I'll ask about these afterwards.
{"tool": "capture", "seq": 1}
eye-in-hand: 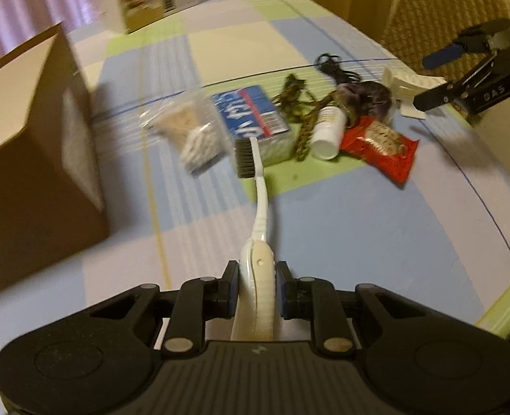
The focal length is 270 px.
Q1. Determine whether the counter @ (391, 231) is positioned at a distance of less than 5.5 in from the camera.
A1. No.

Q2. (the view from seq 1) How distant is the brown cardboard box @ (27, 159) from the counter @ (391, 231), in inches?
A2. Roughly 10.1 in.

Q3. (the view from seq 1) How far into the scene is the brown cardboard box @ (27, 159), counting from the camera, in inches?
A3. Close to 4.3 in.

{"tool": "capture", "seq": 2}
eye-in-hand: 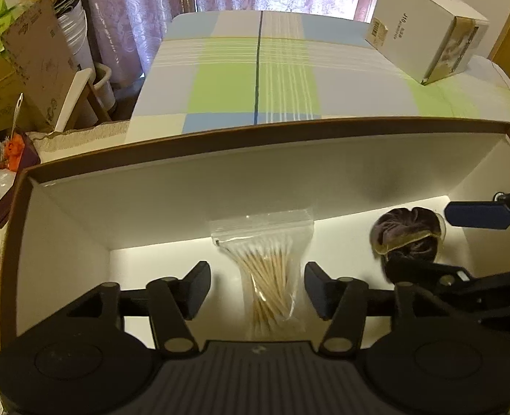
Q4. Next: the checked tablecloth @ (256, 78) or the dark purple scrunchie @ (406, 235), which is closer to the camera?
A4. The dark purple scrunchie is closer.

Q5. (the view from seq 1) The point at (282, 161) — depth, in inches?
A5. 9.3 in.

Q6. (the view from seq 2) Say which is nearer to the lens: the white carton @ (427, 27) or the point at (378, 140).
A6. That would be the point at (378, 140).

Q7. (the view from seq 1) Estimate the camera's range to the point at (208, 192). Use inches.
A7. 8.7 in.

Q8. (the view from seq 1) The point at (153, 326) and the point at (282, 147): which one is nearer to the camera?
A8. Going with the point at (153, 326).

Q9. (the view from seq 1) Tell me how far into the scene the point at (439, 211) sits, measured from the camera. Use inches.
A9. Estimated at 8.2 in.

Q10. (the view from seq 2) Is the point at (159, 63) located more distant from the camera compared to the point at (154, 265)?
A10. Yes.

